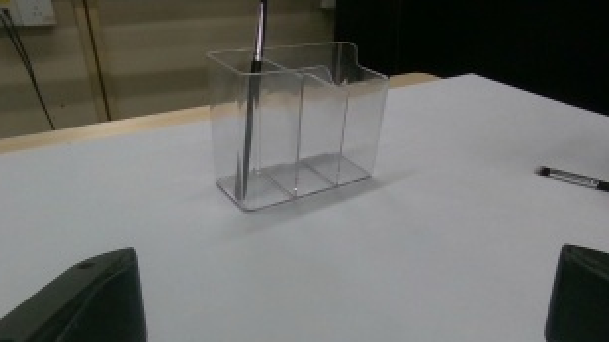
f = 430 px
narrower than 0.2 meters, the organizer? Yes.
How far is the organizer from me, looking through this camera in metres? ~0.293 meters.
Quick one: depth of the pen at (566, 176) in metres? ~0.394 meters.
